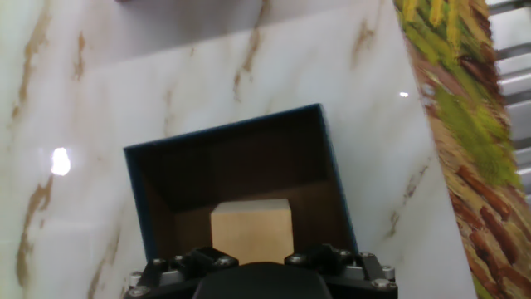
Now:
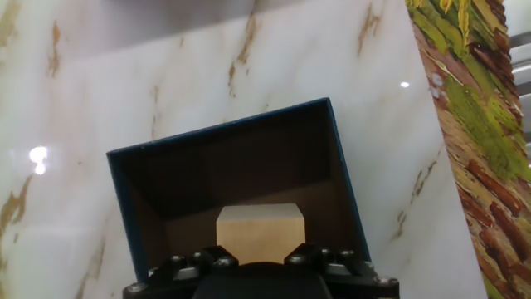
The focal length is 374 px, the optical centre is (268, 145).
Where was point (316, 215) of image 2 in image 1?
[312, 213]
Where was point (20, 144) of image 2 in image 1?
[47, 141]
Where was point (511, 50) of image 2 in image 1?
[497, 63]
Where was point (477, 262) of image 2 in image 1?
[467, 264]
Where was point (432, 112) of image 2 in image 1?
[423, 119]
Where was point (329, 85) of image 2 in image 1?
[326, 92]
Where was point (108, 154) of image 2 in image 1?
[125, 149]
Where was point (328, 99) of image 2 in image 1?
[320, 104]
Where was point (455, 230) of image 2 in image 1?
[445, 231]
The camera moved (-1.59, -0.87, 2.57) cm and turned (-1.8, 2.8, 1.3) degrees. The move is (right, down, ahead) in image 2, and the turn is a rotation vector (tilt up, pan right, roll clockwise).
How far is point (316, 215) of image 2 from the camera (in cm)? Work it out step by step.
In image 1: (312, 213)
Lens distortion: small
With the camera's turn undone = (312, 213) rotated by (1.8, -2.8, -1.3) degrees = (295, 200)
Parallax in x = 295 - 316 = -21 px
Pixels from centre = 295 - 268 = 27 px
Depth = (focal length * move right - pixels from centre * move ahead) / parallax = (374 * (-1.59) - 27 * 2.57) / (-21) = (-594.66 - 69.39) / (-21) = -664.05 / (-21) = 31.6 cm
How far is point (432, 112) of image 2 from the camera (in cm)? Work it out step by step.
In image 1: (423, 119)
Lens distortion: small
With the camera's turn undone = (423, 119) rotated by (1.8, -2.8, -1.3) degrees = (402, 105)
Parallax in x = 402 - 432 = -30 px
Pixels from centre = 402 - 268 = 134 px
Depth = (focal length * move right - pixels from centre * move ahead) / parallax = (374 * (-1.59) - 134 * 2.57) / (-30) = (-594.66 - 344.38) / (-30) = -939.04 / (-30) = 31.3 cm
